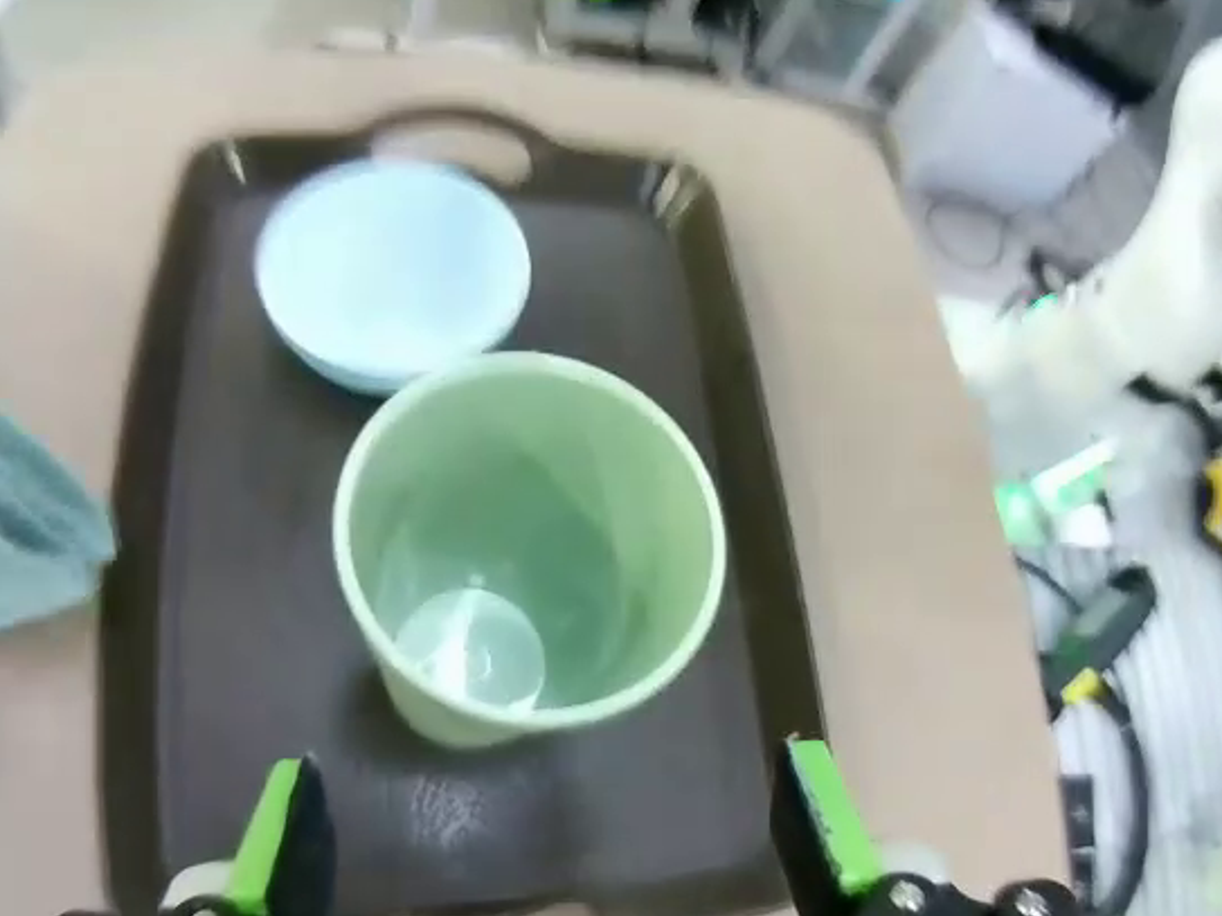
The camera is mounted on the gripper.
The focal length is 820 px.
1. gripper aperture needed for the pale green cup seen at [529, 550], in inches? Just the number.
3.5
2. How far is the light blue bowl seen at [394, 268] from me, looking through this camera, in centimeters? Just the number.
35.3
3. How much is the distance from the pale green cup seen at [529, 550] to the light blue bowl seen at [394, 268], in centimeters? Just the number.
15.7
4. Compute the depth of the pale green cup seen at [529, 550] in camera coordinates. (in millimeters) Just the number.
296
